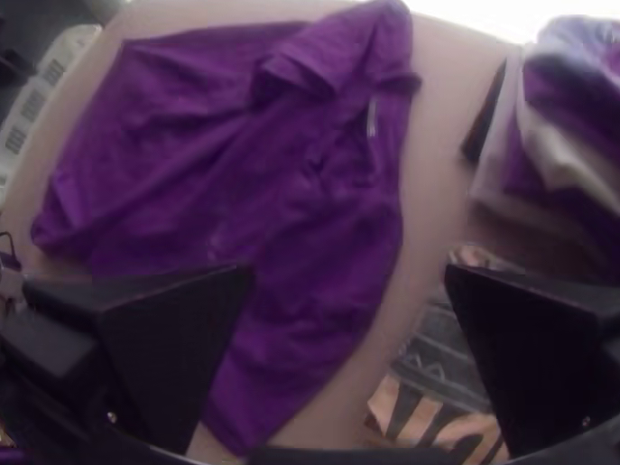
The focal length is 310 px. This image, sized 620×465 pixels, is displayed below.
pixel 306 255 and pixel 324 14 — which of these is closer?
pixel 306 255

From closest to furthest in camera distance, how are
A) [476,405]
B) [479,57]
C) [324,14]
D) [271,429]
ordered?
1. [476,405]
2. [271,429]
3. [479,57]
4. [324,14]

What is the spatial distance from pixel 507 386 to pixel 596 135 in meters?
0.177

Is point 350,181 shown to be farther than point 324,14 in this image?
No

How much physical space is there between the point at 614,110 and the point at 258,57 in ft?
1.253

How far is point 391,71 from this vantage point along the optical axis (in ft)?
0.947

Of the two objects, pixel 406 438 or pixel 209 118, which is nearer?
pixel 406 438

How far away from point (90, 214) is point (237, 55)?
0.301m

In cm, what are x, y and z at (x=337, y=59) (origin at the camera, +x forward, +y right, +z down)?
(28.2, 2.4, -17.7)

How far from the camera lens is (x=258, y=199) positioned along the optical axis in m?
0.293

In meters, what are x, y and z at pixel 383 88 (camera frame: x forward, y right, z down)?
(0.289, 0.073, -0.147)

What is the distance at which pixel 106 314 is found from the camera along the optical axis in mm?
45

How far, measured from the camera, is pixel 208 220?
0.297 metres

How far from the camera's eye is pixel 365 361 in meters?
0.248

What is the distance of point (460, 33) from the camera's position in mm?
299

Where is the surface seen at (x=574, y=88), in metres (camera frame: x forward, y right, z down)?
(0.127, 0.166, -0.087)

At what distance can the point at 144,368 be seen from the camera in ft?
0.182

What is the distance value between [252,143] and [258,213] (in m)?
0.071

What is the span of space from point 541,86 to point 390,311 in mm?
211

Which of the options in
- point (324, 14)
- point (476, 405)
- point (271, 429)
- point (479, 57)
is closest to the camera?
point (476, 405)

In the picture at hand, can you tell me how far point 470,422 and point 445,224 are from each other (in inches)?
6.72

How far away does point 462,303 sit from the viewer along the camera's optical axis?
0.089m

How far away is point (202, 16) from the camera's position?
421 mm
